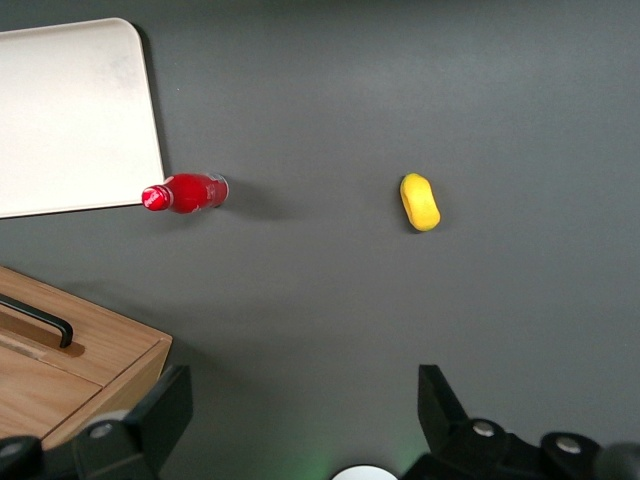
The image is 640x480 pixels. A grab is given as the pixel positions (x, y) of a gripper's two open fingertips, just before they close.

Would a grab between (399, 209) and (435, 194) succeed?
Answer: Yes

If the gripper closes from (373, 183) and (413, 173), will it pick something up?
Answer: No

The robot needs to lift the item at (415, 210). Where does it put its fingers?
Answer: [[397, 208], [436, 195]]

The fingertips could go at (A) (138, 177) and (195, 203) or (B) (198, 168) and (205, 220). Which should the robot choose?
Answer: A

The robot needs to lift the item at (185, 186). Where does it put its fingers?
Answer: [[167, 175], [175, 216]]

